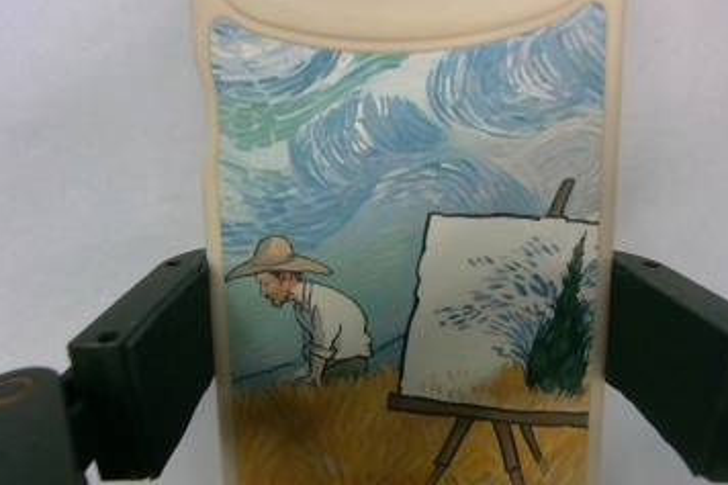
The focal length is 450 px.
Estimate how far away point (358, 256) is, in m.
0.07
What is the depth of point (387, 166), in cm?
7.3
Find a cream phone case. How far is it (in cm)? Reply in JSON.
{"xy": [414, 111], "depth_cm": 7.2}
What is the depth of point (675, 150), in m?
0.12
